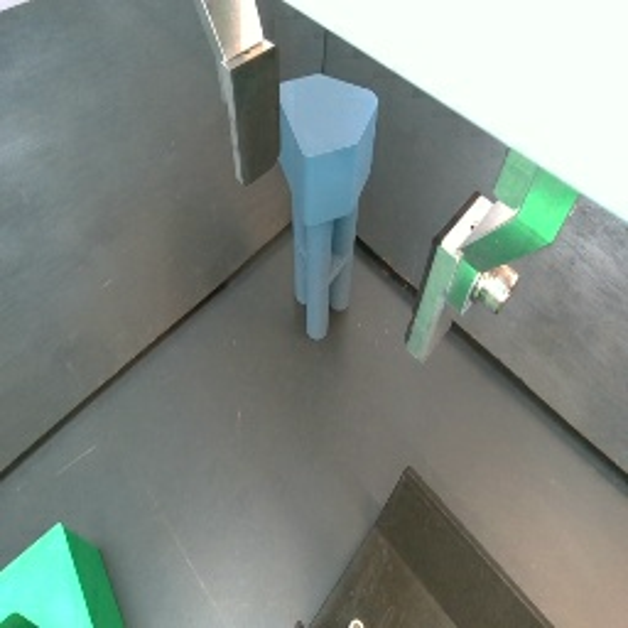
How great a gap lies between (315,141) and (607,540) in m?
0.28

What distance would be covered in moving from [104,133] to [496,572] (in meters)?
0.36

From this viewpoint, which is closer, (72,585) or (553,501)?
(72,585)

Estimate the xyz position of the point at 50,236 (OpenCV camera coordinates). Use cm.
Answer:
(-19.4, -4.6, 28.8)

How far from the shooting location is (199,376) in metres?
0.32

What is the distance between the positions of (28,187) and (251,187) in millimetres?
179

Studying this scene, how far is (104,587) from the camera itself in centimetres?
23.5

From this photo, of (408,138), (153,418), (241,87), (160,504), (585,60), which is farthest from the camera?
(408,138)

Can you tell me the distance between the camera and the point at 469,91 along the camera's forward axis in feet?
0.24

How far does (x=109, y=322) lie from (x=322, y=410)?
182mm

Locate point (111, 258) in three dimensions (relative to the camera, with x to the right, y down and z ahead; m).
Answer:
(-0.159, -0.035, 0.311)

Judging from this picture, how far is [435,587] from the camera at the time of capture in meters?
0.24

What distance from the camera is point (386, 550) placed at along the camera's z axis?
10.03 inches

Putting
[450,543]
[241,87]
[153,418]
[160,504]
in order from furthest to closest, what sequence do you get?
[153,418], [160,504], [450,543], [241,87]

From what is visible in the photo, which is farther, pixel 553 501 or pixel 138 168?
pixel 138 168

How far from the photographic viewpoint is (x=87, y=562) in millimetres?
228

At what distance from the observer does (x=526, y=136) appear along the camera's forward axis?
7.0cm

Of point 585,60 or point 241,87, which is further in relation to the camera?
point 241,87

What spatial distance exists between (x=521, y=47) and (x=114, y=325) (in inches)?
12.51

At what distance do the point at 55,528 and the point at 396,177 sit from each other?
0.34m

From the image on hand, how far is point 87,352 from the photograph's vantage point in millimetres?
304

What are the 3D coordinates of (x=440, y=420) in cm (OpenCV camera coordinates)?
(10.6, 6.2, 30.5)

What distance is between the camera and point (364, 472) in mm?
286
